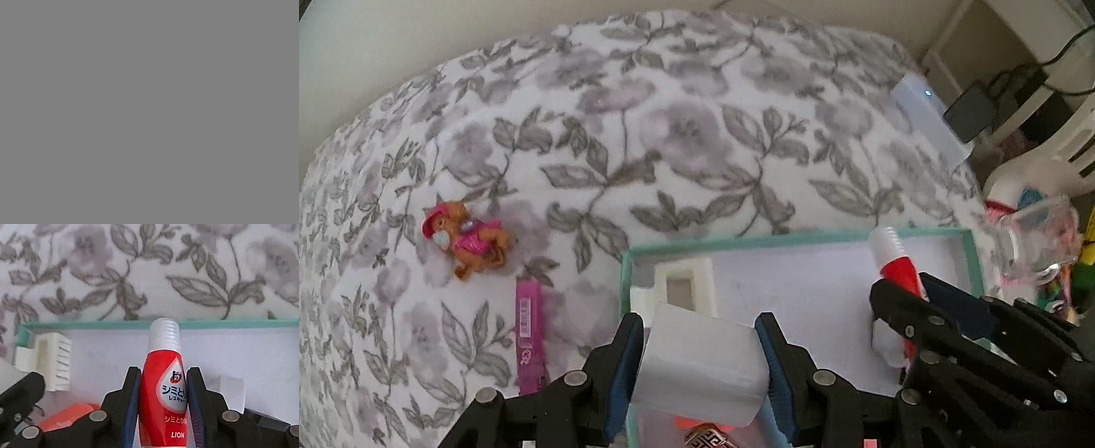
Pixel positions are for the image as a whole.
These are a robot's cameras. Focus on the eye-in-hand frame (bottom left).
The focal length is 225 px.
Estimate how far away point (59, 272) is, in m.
0.24
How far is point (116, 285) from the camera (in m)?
0.22
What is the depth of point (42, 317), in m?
0.22
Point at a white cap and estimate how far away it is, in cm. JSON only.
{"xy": [165, 337], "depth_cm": 12.6}
